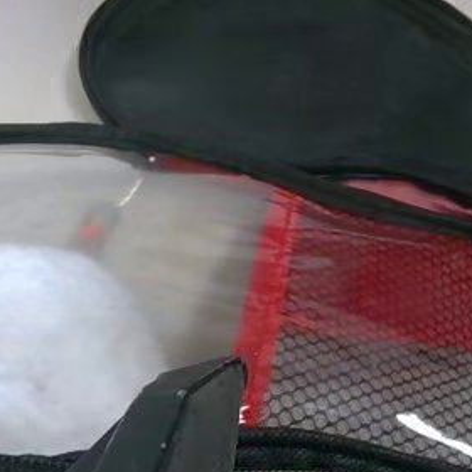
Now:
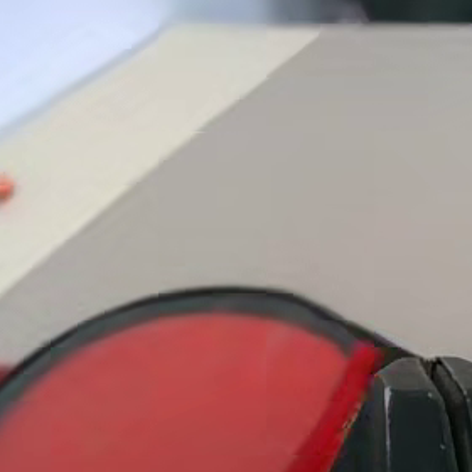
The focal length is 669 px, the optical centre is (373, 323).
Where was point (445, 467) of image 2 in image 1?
on the gripper
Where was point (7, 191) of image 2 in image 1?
out of view
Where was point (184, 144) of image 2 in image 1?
out of view
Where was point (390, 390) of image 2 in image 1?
on the gripper
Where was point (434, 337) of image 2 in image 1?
out of view
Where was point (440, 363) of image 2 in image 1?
on the gripper
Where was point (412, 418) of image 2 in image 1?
on the gripper
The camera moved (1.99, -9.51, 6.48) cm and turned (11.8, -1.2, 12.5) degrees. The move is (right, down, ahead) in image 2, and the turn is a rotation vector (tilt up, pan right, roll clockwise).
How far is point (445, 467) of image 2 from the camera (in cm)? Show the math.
Match in image 1: it moves with the camera, so can't triangulate
Depth ≈ 6.8 cm
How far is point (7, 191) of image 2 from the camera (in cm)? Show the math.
Match in image 1: out of view, so can't triangulate
Depth ≈ 50.5 cm
